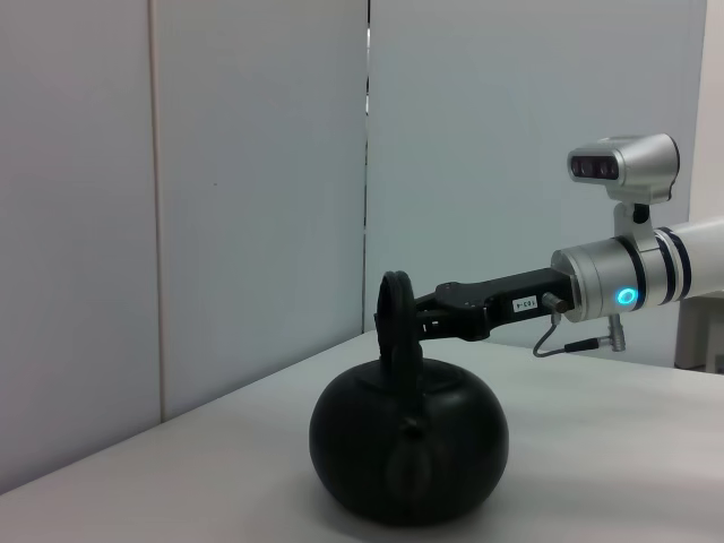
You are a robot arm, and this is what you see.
Question: Which object lies further away from the lens, the teapot near <410, 447> or the point at <266, 423>?
Answer: the point at <266, 423>

Question: Camera distance of the point at <597, 458>? Give it in centimetres. Write numbers in words.
Answer: fifty-five centimetres

Question: From this vantage point, how far off is the handle near <395, 317>? Give it in centimetres. Write numbers in words.
Answer: forty-three centimetres

Question: Of the point at <413, 217> and the point at <661, 51>, which has the smaller depth?
Answer: the point at <661, 51>

Question: In this picture, how far from the camera is the point at <35, 508>? Give it in centimetres. Write numbers in words.
Answer: forty-six centimetres

Question: How far is the point at <649, 239> from where the picture was taken? Give it in centimetres. Write numbers in words.
Answer: fifty centimetres

